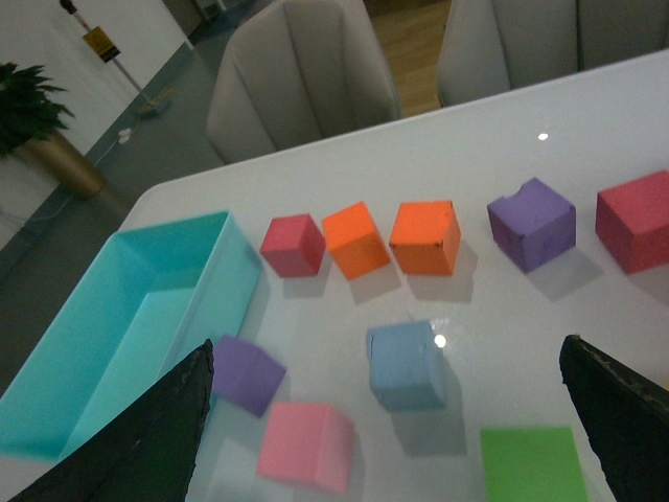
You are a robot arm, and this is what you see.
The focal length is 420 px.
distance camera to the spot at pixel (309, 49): 90.0cm
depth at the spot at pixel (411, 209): 47.6cm
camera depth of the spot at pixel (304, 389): 46.1cm
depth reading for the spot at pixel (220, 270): 51.7cm
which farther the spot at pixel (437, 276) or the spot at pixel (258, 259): the spot at pixel (258, 259)
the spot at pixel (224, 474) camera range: 43.7cm
